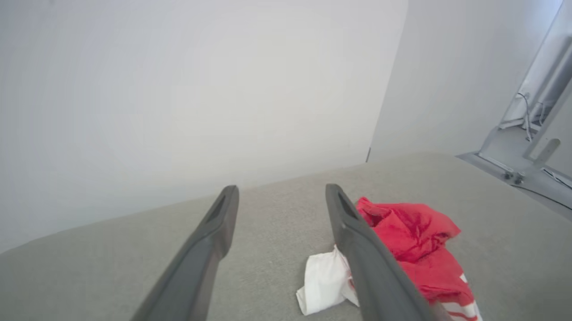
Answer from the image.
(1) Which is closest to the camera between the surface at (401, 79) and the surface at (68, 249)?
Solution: The surface at (68, 249)
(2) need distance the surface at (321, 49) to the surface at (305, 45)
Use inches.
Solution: 1.8 in
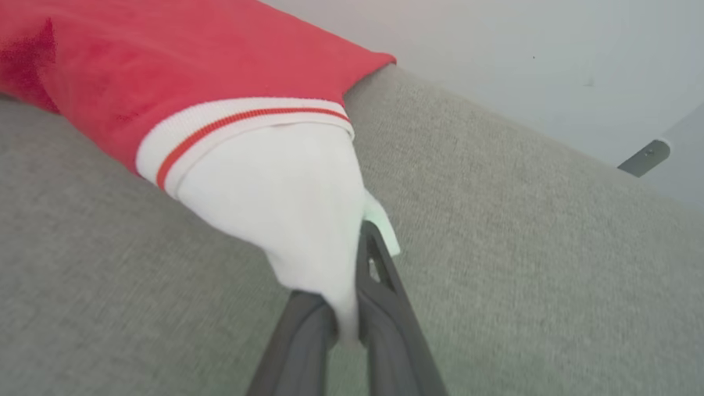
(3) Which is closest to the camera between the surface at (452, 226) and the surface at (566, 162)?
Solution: The surface at (452, 226)
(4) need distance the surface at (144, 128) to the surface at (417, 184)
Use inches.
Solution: 5.1 in
